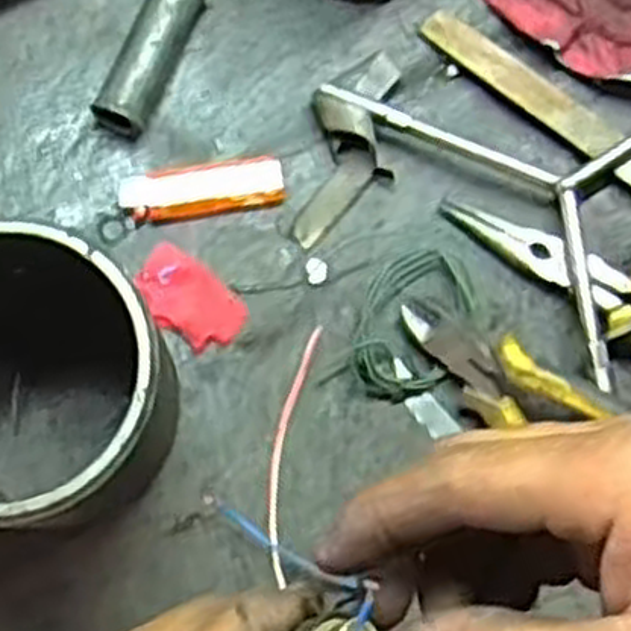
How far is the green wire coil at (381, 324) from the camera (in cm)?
53.7
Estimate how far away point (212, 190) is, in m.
0.553
